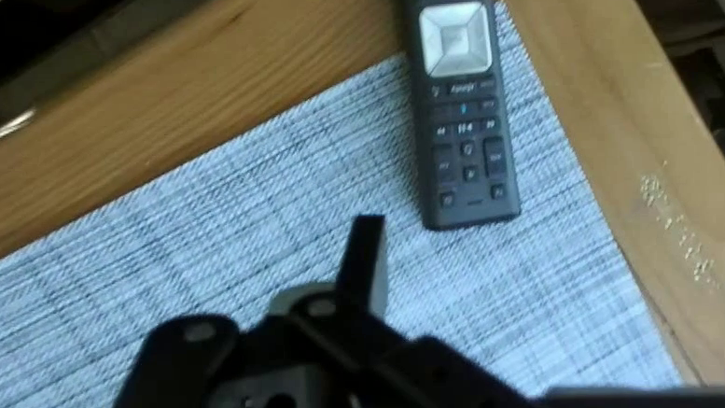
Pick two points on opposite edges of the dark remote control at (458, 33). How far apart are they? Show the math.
Physical size: about 4.4 cm
Opposite edges: (406, 40), (494, 29)
Size in pixels = sqrt((494 - 406)^2 + (40 - 29)^2) = 89 px
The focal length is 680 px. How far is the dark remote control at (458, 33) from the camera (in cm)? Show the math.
Distance = focal length * physical size / size in pixels = 680 * 4.4 / 89 = 33.6 cm
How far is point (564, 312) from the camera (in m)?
0.394
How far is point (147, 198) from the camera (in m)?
0.338
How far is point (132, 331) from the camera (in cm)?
34.5
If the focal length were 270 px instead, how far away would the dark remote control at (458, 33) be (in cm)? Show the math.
Distance = focal length * physical size / size in pixels = 270 * 4.4 / 89 = 13.3 cm
